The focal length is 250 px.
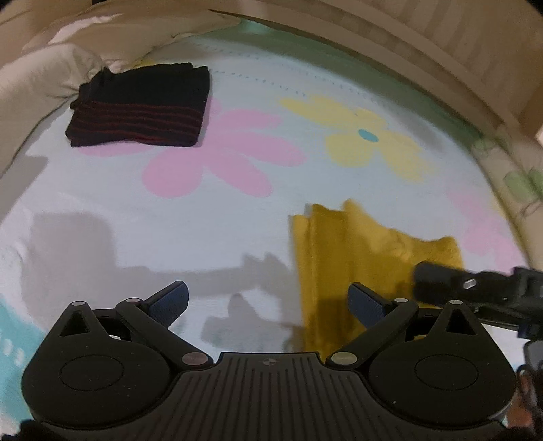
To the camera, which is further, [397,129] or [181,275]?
[397,129]

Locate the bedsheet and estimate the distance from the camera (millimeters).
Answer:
(238, 231), 244 millimeters

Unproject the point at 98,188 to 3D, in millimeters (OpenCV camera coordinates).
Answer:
(-187, -42, 227)

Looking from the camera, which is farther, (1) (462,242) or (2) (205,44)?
(2) (205,44)

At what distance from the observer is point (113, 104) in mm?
282

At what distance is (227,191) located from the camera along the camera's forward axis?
10.57 inches

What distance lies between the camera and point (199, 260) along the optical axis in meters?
0.215

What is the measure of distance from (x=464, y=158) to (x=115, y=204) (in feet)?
2.817

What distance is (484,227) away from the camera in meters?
0.396

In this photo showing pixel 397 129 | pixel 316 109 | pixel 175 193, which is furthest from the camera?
pixel 397 129

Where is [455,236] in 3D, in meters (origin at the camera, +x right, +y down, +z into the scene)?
(0.319, 0.018, 0.342)

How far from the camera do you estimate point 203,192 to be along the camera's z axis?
261 millimetres

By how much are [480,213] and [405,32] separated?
0.686m

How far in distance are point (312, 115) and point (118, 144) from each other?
325 mm

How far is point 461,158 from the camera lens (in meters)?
0.560

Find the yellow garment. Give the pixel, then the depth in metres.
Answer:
[339, 258], 0.240 metres

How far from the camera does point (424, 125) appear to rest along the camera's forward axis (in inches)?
23.59

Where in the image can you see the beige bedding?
(41, 78)

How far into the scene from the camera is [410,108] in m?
0.641

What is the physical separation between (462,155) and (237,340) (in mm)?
801
